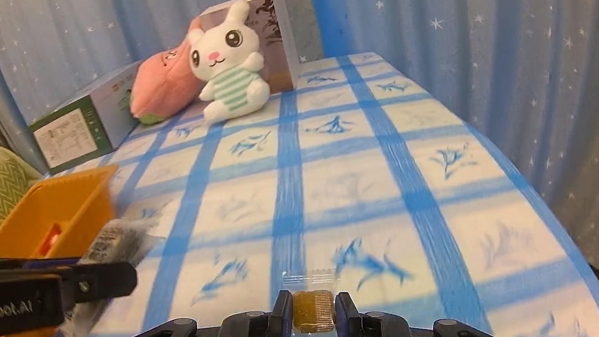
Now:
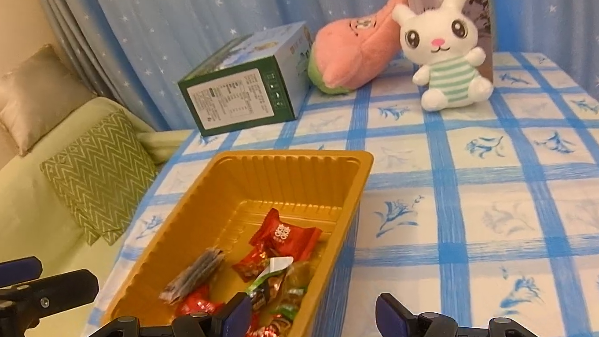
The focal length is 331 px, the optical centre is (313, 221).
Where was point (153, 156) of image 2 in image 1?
hidden
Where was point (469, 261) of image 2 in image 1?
[188, 250]
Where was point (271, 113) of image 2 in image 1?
[95, 148]
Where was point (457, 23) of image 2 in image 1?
[232, 33]
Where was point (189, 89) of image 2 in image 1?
[35, 133]
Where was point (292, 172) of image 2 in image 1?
[73, 192]
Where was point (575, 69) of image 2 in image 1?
[408, 59]
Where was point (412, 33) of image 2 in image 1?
[195, 53]
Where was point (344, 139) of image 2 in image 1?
[137, 162]
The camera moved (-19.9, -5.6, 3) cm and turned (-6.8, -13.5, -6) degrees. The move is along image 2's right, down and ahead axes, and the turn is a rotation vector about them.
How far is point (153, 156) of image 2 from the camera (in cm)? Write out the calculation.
Same point in image 1: hidden, so can't triangulate
Estimated depth ≈ 125.6 cm
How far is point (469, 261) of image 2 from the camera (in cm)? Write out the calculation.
Same point in image 1: (188, 250)
Lens distortion: too large to triangulate
Estimated depth ≈ 29.3 cm
